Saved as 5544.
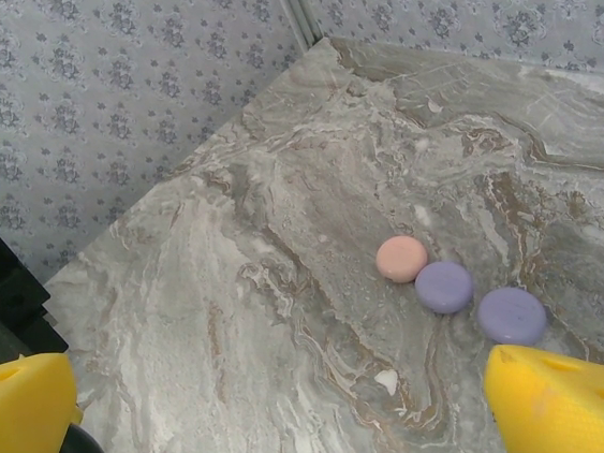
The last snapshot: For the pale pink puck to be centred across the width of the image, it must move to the left.
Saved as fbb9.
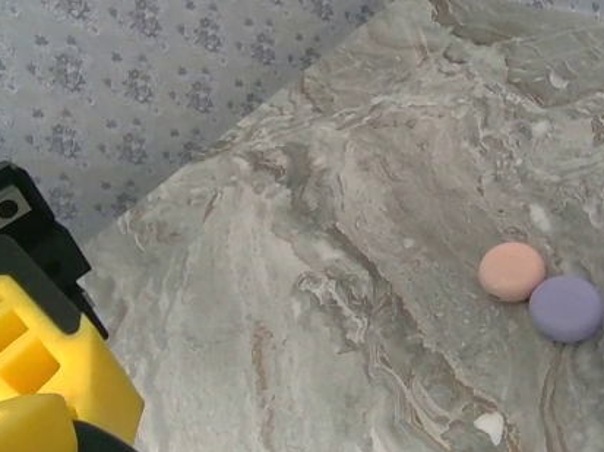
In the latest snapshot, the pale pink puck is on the right.
